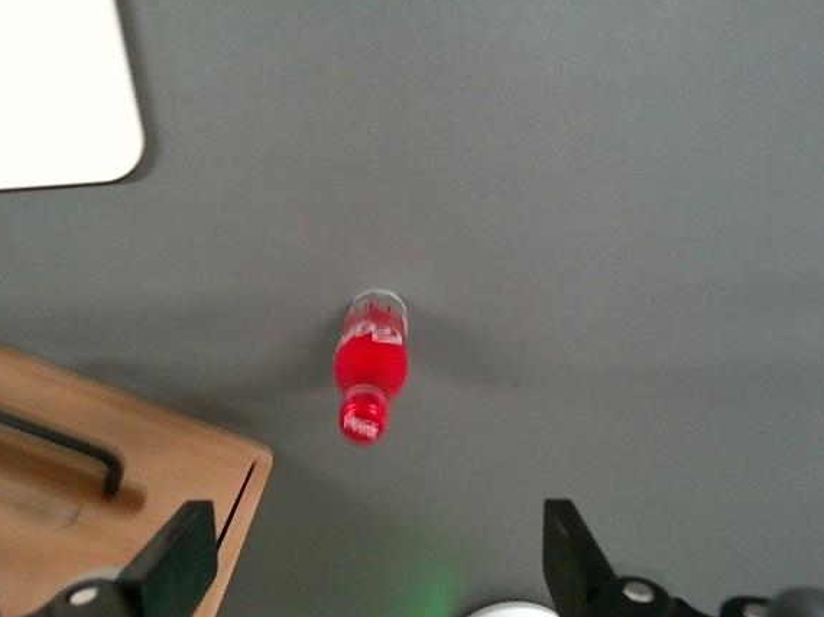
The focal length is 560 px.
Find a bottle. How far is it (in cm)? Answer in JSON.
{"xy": [370, 357], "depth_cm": 37.7}
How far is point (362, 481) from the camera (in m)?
0.55
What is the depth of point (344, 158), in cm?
45.1
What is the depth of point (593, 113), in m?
0.45
